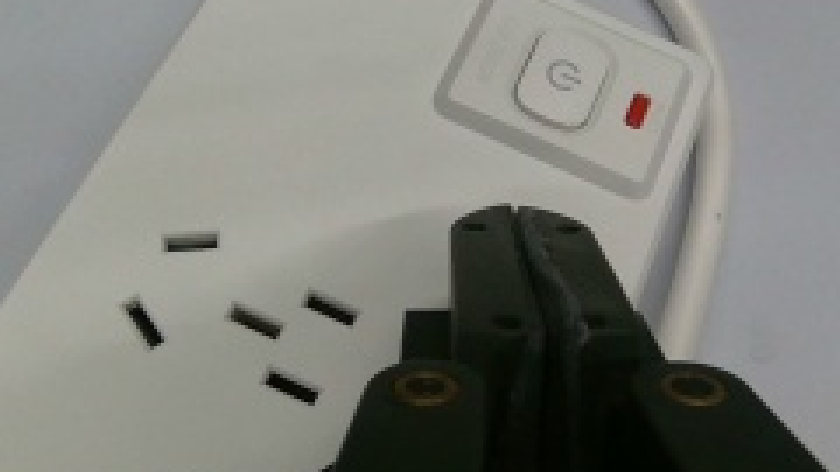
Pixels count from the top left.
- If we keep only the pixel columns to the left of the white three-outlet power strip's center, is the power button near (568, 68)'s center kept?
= no
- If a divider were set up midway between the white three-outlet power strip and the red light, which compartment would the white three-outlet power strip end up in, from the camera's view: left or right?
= left
